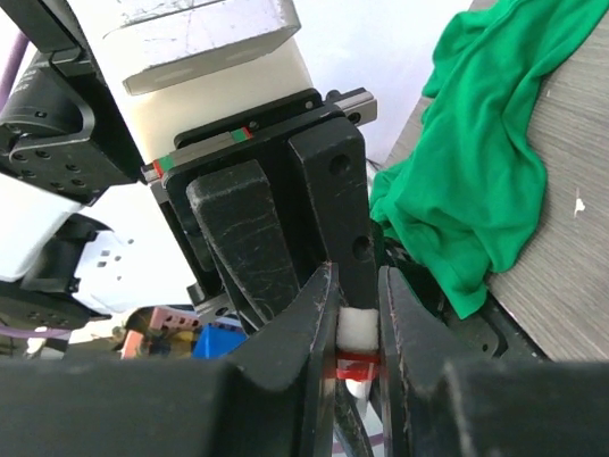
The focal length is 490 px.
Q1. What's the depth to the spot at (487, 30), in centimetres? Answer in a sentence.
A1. The camera sees the spot at (487, 30) at a depth of 40.8 centimeters.

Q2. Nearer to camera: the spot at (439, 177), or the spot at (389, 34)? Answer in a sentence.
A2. Out of the spot at (439, 177) and the spot at (389, 34), closest to the camera is the spot at (439, 177).

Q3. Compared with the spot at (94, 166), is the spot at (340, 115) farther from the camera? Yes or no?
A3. No.

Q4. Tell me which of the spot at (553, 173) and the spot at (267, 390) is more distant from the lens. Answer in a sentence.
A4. Comparing the spot at (553, 173) with the spot at (267, 390), the object at greater depth is the spot at (553, 173).

